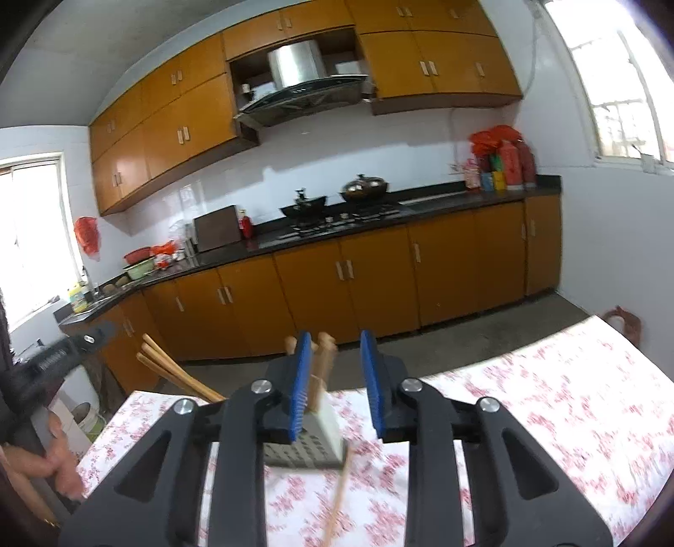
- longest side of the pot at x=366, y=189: 0.9 ft.
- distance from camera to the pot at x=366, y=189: 4.9 ft.
